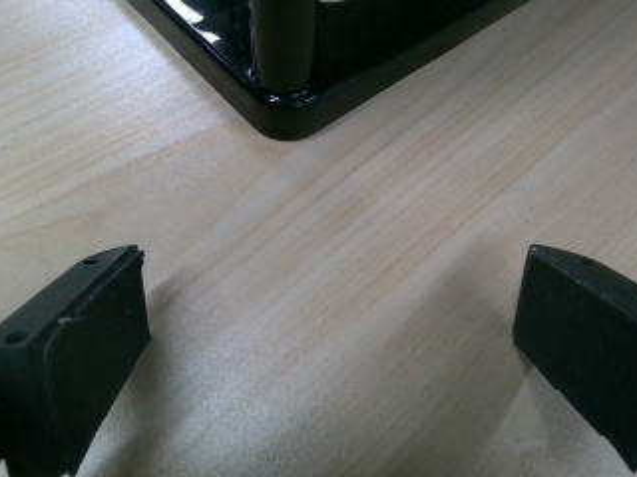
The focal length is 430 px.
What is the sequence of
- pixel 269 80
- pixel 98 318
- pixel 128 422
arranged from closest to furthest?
pixel 98 318
pixel 128 422
pixel 269 80

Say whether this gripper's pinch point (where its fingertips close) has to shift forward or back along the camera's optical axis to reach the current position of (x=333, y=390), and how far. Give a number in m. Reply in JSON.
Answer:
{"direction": "back", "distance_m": 0.018}

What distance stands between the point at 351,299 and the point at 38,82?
0.120 meters

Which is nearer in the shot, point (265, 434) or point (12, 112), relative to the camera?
point (265, 434)

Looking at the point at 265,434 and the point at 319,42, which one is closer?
the point at 265,434

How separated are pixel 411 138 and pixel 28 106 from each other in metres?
0.117

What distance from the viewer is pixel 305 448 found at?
0.090 metres

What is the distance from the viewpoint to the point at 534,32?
0.155m

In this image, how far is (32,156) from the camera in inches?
4.68

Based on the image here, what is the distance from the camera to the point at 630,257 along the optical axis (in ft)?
0.381

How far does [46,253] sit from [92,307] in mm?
52

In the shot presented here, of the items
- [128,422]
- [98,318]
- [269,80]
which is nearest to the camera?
[98,318]

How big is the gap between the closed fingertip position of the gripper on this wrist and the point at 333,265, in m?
0.005

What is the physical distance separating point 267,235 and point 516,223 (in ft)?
0.218

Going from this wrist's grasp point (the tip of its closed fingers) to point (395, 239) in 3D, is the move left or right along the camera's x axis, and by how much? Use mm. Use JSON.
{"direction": "right", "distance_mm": 18}

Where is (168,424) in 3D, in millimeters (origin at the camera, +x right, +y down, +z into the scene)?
(-32, 40, 90)

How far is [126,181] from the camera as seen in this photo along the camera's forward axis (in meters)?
0.117

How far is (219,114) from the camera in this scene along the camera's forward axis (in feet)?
0.427

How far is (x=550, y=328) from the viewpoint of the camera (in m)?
0.082

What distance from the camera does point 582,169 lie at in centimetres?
12.9

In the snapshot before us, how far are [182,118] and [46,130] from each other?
1.59 inches

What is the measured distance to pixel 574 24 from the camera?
0.159 meters

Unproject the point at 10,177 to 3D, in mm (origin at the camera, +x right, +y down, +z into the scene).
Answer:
(-86, -17, 115)

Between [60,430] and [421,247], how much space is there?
87mm

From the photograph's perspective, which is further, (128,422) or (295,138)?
(295,138)

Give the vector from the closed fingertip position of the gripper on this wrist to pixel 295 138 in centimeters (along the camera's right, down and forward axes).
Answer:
(-0.9, -3.7, 1.2)

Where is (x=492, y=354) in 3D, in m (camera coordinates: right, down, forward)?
(0.040, 0.027, 0.102)
